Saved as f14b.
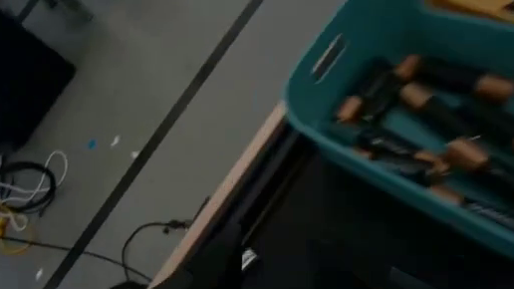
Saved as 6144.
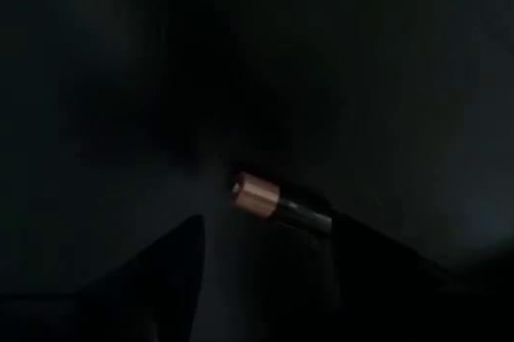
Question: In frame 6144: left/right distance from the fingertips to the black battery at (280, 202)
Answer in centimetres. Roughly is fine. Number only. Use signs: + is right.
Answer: 1

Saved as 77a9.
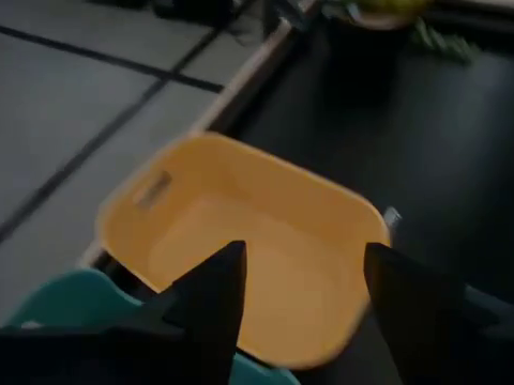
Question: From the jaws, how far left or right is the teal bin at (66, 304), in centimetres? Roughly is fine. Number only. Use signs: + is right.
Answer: -12

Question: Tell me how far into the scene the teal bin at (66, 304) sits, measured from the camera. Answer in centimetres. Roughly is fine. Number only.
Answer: 19

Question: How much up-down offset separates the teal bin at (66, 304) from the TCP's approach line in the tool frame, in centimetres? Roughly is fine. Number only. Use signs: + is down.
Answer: 7

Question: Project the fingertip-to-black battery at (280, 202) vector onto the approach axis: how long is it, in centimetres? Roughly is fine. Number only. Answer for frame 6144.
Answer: 2

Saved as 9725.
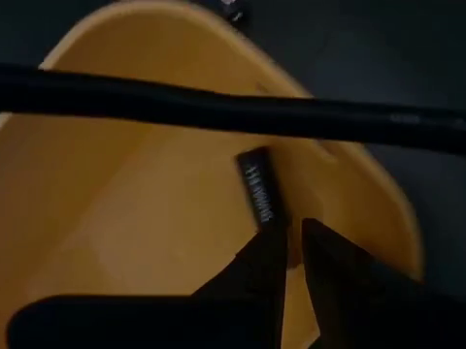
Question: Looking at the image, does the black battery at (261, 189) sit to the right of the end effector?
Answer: No.

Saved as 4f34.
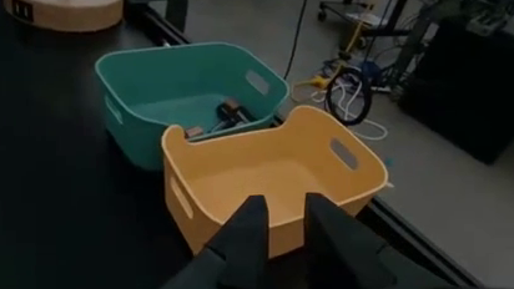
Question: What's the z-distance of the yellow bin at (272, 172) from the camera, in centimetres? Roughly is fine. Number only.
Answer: 35

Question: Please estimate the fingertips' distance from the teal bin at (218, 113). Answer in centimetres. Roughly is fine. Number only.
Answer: 30

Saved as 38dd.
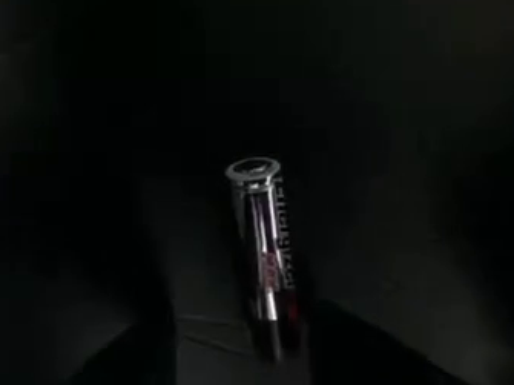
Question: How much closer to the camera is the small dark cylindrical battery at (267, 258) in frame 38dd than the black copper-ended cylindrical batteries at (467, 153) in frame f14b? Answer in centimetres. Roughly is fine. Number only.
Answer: 7

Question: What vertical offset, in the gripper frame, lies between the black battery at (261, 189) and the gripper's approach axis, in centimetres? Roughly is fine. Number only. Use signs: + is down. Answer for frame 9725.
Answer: -1

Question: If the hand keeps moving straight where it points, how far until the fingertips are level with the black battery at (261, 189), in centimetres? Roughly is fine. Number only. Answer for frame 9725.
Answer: 1

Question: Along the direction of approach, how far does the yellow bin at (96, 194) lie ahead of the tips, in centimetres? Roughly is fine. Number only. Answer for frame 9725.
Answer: 2

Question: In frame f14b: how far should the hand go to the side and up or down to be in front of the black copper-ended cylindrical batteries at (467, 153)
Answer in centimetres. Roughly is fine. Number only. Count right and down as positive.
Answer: 11, -1

